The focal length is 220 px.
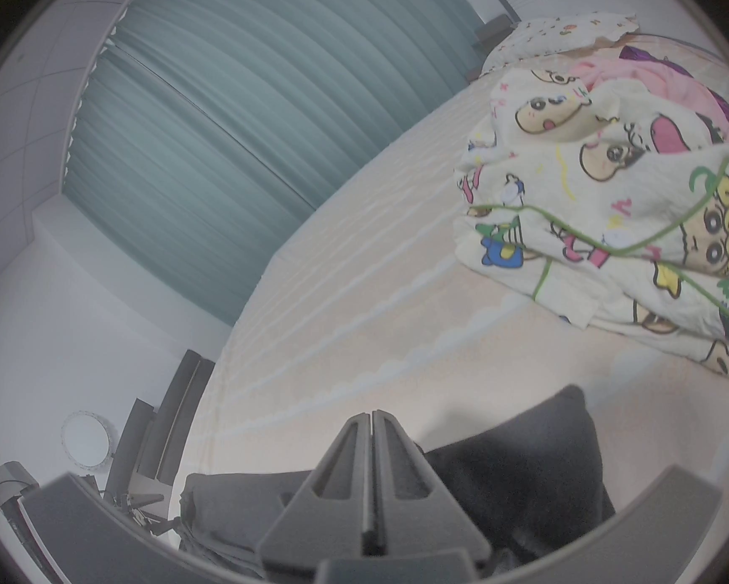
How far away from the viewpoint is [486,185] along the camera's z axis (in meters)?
0.151

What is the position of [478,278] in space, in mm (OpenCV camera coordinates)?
(93, -11, 165)

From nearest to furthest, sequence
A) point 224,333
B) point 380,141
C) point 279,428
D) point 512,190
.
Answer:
point 512,190, point 279,428, point 380,141, point 224,333

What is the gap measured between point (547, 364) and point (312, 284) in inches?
15.53

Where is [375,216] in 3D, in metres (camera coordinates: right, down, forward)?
(0.021, -0.149, 0.418)

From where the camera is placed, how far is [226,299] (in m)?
2.040

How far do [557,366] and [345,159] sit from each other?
4.959 feet

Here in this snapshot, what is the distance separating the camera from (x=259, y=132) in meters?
1.144

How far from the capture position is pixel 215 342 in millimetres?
2010

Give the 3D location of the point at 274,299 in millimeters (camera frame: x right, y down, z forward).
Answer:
(-250, 20, 583)

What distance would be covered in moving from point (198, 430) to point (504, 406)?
0.726m

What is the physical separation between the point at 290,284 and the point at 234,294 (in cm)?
184.5

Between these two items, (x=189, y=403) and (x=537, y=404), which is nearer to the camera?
(x=537, y=404)

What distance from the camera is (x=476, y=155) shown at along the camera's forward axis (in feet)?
0.519

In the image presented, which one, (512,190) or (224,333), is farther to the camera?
(224,333)

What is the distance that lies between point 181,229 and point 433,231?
7.079ft

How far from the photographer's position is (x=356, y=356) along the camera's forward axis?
21.2 centimetres

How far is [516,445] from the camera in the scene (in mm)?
72

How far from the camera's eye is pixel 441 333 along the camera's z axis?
161mm

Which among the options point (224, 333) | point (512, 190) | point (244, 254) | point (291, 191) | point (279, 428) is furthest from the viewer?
point (224, 333)

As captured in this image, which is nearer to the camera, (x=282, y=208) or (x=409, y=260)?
(x=409, y=260)

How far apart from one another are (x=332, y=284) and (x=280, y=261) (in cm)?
65.1

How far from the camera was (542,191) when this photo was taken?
103 mm
